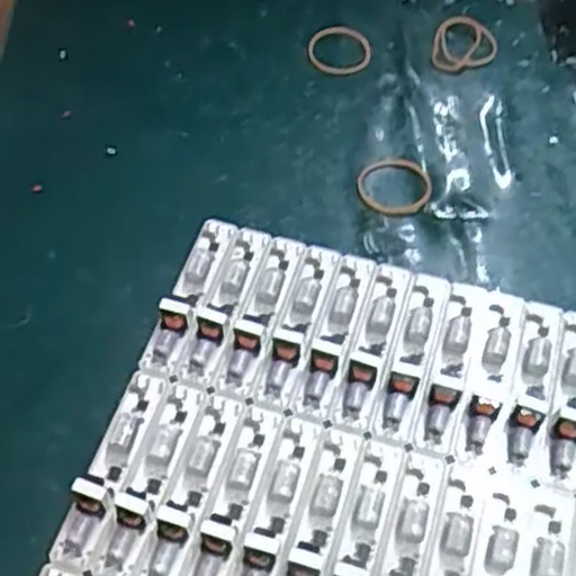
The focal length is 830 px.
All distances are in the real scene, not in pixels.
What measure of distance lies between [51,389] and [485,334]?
16.5cm

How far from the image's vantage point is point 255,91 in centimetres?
39.1

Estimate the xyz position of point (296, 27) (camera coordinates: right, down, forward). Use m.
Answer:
(0.004, -0.129, 0.414)

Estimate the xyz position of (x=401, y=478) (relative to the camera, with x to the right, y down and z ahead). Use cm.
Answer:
(3.9, 6.6, 28.6)

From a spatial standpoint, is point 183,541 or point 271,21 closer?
point 183,541

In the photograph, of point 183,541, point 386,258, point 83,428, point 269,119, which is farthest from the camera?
point 269,119

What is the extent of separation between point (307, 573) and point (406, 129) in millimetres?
203

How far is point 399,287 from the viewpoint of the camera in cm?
33.0

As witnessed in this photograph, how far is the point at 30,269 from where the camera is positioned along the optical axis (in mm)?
336

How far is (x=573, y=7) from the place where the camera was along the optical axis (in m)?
0.420

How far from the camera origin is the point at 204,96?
393 mm

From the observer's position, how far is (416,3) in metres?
0.418

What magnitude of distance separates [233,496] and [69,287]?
0.372 feet

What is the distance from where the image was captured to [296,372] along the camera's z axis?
12.06 inches

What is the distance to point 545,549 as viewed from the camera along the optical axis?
10.50 inches

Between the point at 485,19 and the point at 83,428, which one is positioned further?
the point at 485,19

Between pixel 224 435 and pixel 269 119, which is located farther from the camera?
pixel 269 119

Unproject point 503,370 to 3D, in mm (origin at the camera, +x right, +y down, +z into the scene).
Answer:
(79, 31, 304)

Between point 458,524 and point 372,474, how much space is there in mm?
34

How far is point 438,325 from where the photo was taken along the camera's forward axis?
1.040 feet

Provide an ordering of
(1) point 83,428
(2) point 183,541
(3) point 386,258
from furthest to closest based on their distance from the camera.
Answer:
(3) point 386,258 → (1) point 83,428 → (2) point 183,541

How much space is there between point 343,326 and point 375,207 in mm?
62

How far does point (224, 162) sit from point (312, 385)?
0.118m
